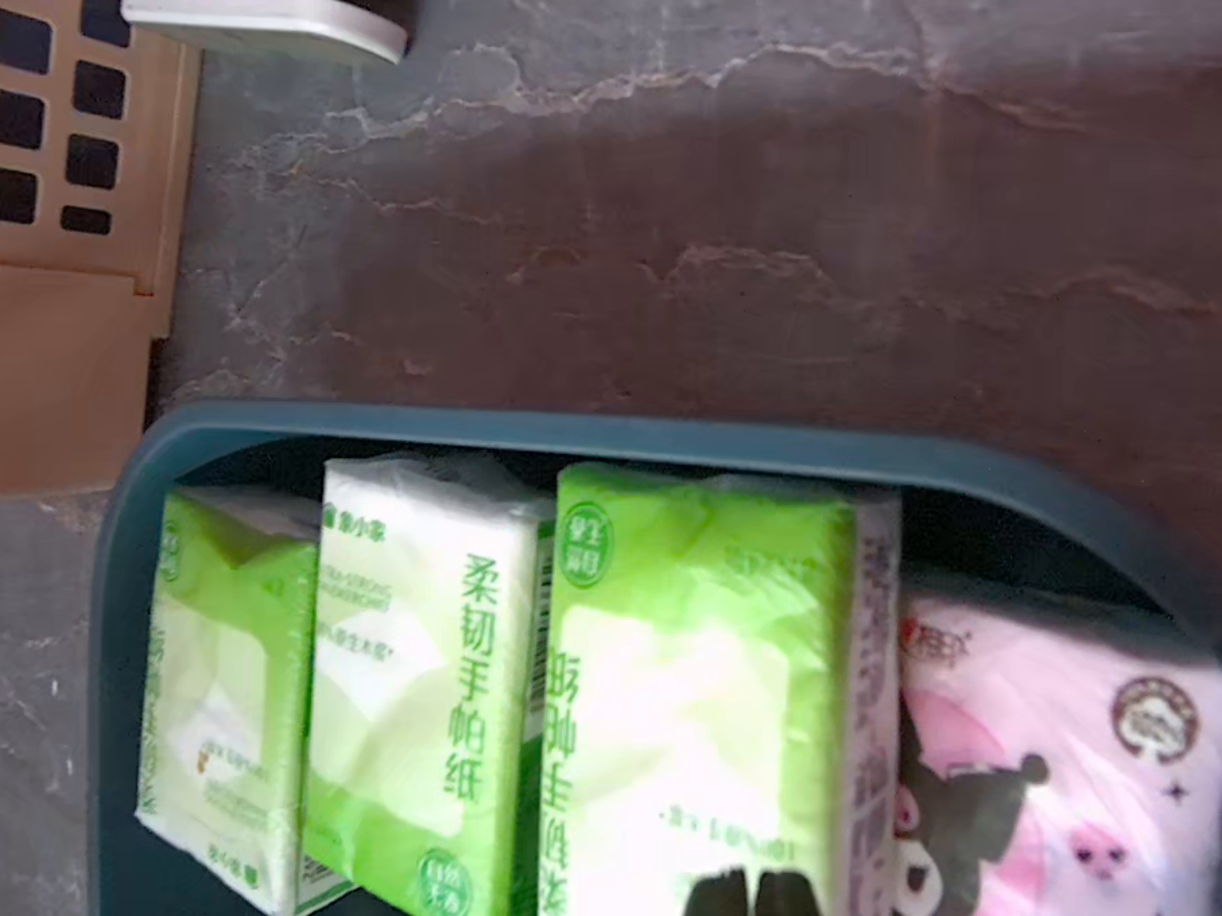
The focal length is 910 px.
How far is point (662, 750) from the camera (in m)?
0.132
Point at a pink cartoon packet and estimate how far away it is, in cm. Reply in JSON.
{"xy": [1071, 714], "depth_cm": 12.8}
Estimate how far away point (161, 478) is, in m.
0.198
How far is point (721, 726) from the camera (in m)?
0.127
